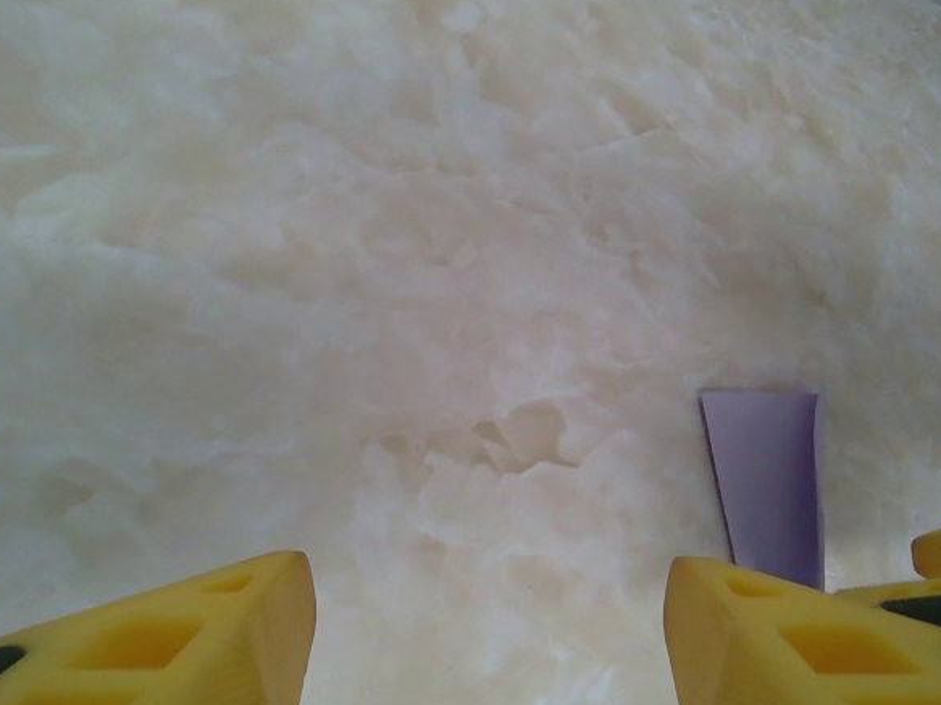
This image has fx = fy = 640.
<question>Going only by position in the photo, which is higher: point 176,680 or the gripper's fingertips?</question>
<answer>In the photo, the gripper's fingertips appear higher than point 176,680.</answer>
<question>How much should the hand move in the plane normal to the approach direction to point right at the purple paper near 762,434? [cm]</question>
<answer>Go 13.0 centimeters right and 9.4 centimeters down.</answer>
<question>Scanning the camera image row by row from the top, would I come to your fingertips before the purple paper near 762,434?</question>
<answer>No.</answer>
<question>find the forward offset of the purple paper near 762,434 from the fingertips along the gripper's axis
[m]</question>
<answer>0.186 meters ahead.</answer>
